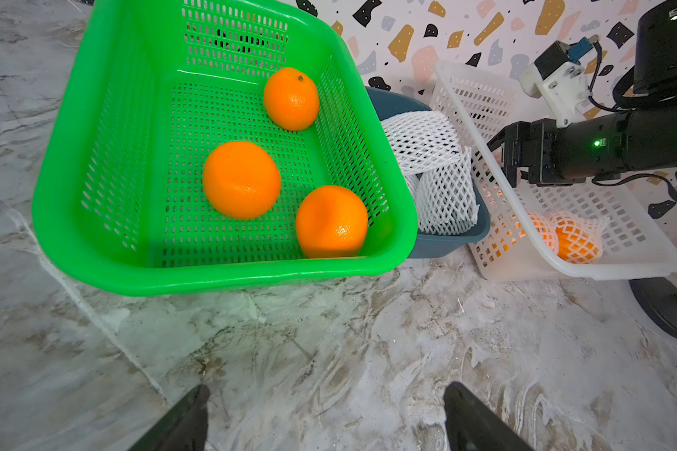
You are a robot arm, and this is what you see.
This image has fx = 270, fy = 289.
The orange at (242,177) width?
a: 0.026 meters
b: 0.072 meters
c: 0.043 meters
d: 0.016 meters
Answer: b
How much distance lies between the green basket at (177,57) and the dark blue bin at (433,251), point to point?
a: 0.261 meters
b: 0.390 meters
Answer: b
camera to the orange at (242,177) distance pls
a: 0.144 meters
b: 0.248 meters
Answer: b
Which has the larger distance to the camera, the green basket or the dark blue bin?
a: the dark blue bin
b: the green basket
Answer: b
